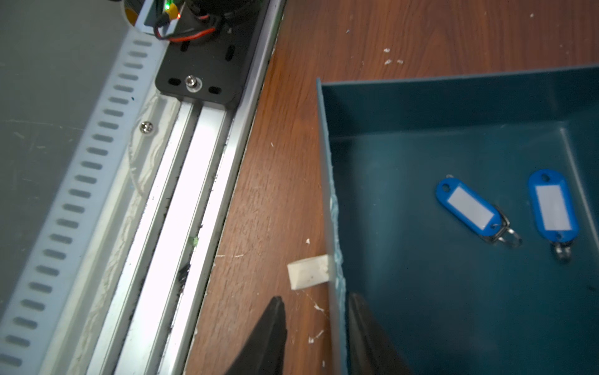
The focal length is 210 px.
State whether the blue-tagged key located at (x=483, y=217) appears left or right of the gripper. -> My answer: right.
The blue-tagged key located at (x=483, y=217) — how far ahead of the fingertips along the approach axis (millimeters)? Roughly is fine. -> Still 58 millimeters.
